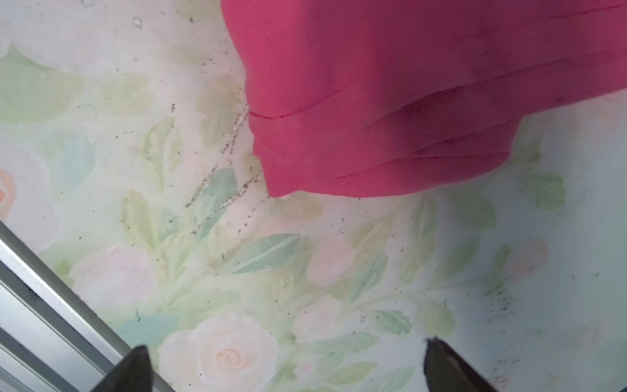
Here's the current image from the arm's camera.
<question>So which is further, the surface at (530, 46) or the surface at (117, 19)?</question>
<answer>surface at (530, 46)</answer>
<question>I'd like to know which is nearer the camera: the surface at (396, 101) or the surface at (422, 289).</question>
<answer>surface at (396, 101)</answer>
<question>Estimate how far from the lens the surface at (623, 99) is. Measure in centimetres. Just the number.</question>
<answer>28.2</answer>
<question>Find the depth of the surface at (190, 101). Measure in centimetres. Just the number.</question>
<answer>16.9</answer>
<question>If I drew a straight line from the surface at (396, 101) to the surface at (367, 255), how long would it be in centimetres? Just the number.</question>
<answer>12.1</answer>
<question>How far is the surface at (117, 19) to the surface at (623, 99) in centimetres? Just the number.</question>
<answer>36.8</answer>
